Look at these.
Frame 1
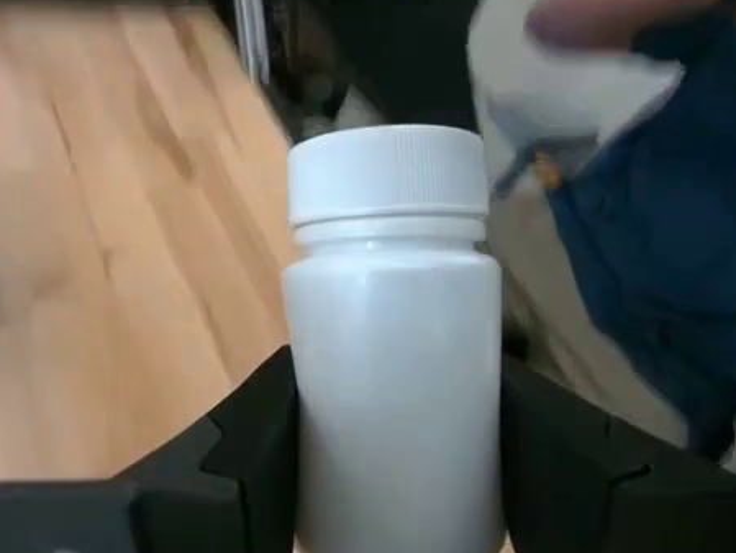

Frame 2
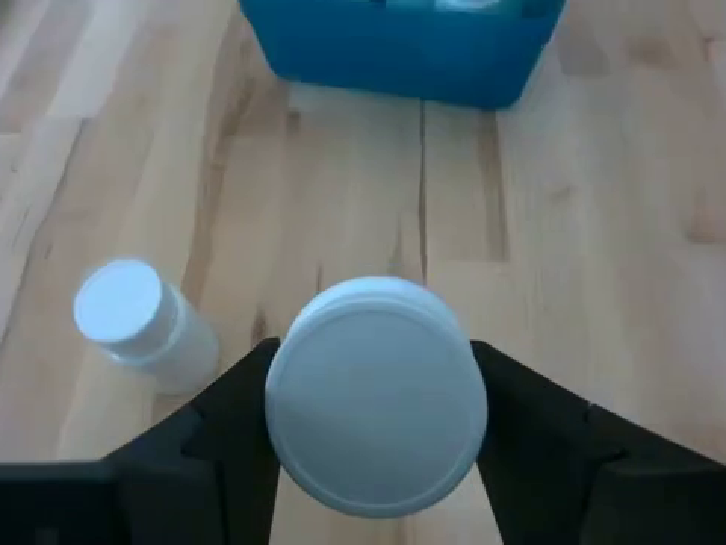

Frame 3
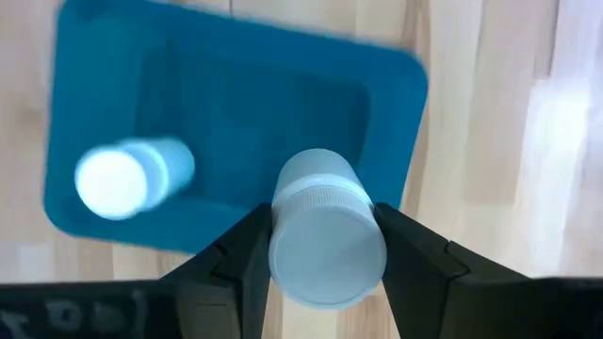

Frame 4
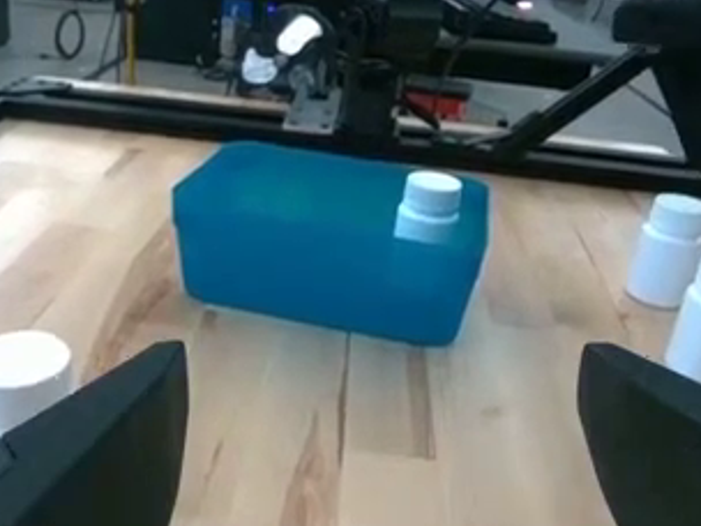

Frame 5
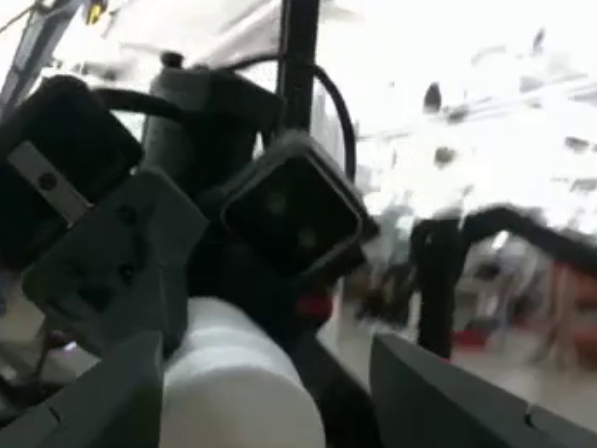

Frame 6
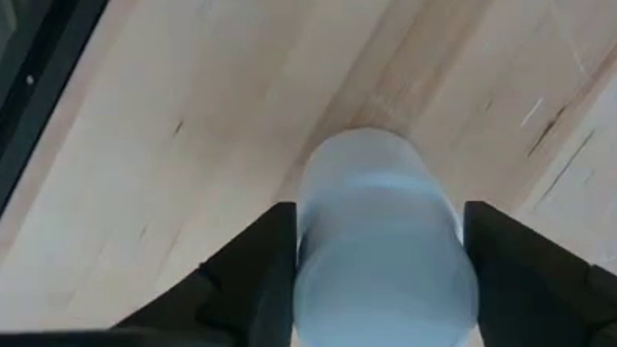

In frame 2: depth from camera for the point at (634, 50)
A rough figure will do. 34 cm, roughly.
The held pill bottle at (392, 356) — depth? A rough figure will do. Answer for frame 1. I'd say 8 cm.
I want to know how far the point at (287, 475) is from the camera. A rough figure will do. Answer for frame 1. Somewhere near 8 cm.
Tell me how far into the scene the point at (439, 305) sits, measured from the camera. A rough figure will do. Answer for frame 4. It's 45 cm away.
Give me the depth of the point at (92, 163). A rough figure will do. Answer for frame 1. The depth is 39 cm.
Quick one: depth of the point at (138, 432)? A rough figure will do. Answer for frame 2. Estimated at 23 cm.
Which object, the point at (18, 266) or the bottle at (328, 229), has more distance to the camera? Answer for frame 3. It would be the point at (18, 266).
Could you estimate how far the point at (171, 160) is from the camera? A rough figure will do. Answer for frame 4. Depth: 69 cm.
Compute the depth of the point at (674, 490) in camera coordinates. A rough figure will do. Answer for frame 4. The camera is 8 cm from the point at (674, 490).
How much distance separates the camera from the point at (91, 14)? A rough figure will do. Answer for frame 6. It's about 15 cm away.
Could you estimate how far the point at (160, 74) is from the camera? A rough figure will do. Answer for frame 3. Estimated at 21 cm.
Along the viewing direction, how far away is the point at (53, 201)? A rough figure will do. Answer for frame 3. It's about 16 cm away.
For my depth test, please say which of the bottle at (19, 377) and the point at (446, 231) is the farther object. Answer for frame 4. Farther: the point at (446, 231)
